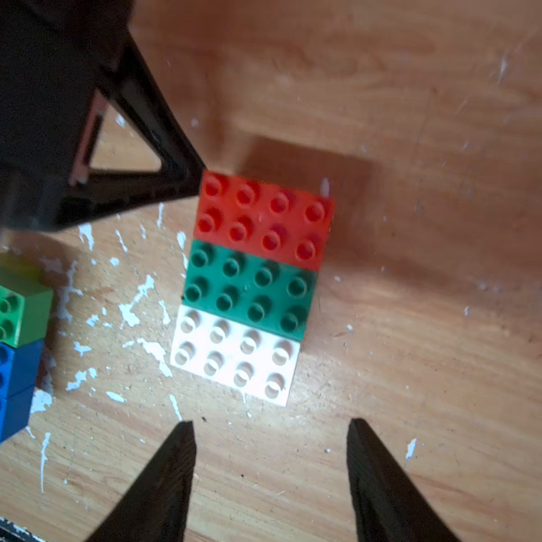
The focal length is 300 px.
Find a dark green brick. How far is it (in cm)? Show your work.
Location: (255, 290)
Edges: (187, 273), (309, 307)
Apparent size = √((309 - 187)² + (307 - 273)²) = 127 px
Real size ≈ 6.0 cm
Depth = focal length · real size / apparent size = 300 · 6.0 / 127 = 14.2 cm
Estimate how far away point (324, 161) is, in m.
0.169
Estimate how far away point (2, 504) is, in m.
0.251
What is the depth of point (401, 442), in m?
0.176
